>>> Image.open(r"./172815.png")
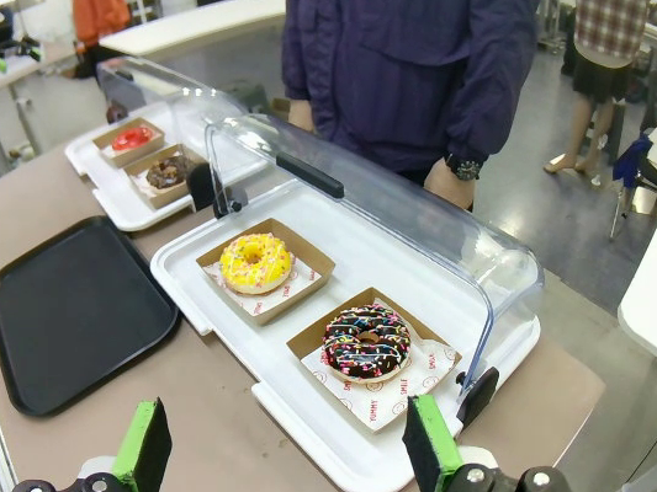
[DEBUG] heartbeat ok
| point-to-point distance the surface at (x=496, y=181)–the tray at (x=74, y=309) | 87.8in |
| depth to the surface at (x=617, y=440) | 45.5in |
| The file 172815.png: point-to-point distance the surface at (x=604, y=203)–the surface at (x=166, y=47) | 90.5in |
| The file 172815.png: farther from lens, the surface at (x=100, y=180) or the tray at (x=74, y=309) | the surface at (x=100, y=180) |
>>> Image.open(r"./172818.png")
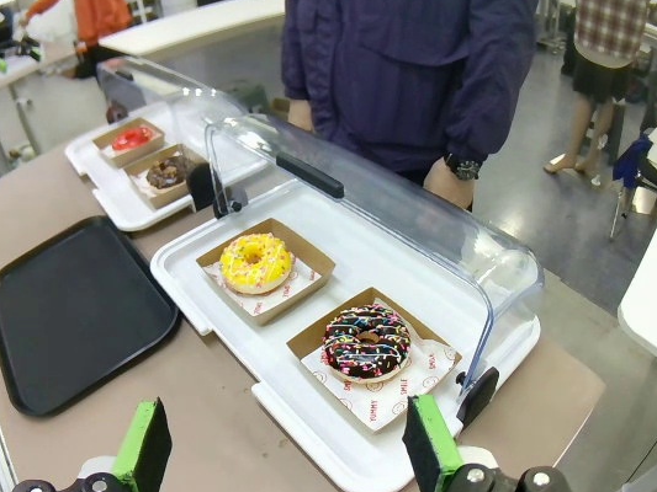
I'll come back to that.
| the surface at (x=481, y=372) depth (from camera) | 15.9in |
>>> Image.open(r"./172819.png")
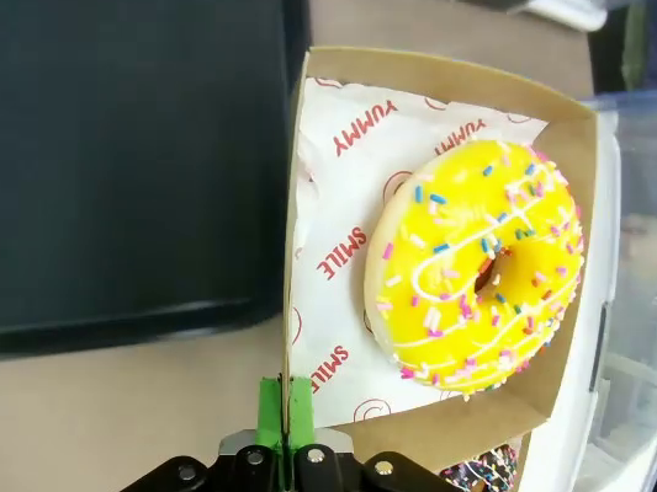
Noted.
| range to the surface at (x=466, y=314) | 5.1in |
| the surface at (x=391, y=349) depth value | 5.2in |
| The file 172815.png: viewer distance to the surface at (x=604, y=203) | 84.4in |
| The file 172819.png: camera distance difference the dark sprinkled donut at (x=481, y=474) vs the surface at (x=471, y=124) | 6.3in |
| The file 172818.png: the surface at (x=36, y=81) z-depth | 103.1in |
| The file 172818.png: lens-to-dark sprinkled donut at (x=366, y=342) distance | 17.8in |
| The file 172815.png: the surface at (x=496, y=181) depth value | 91.5in |
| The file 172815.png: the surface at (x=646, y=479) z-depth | 23.8in |
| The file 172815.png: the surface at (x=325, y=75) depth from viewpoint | 30.5in |
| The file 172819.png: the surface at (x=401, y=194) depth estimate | 4.9in |
